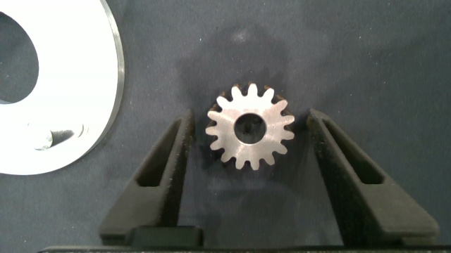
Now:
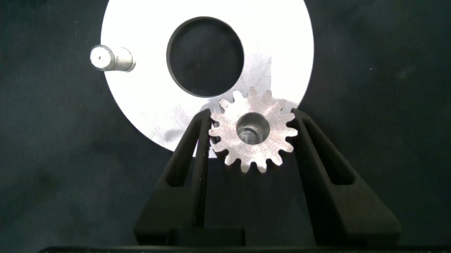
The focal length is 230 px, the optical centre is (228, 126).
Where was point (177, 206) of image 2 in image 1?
on the gripper
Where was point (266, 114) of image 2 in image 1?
moved
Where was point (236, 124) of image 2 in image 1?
moved
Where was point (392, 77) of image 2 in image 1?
[227, 44]
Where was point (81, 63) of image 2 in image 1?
out of view
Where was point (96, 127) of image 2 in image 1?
out of view
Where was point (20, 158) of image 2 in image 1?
out of view
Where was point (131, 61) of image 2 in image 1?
out of view
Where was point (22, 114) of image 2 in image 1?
out of view
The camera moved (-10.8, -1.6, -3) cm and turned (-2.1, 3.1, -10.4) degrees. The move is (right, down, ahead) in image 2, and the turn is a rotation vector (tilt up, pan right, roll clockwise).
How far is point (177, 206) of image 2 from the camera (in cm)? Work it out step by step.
Match in image 1: it moves with the camera, so can't triangulate
Depth ≈ 7.0 cm
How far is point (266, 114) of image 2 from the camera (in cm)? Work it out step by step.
Match in image 1: it moved, so can't triangulate
Depth ≈ 10.6 cm
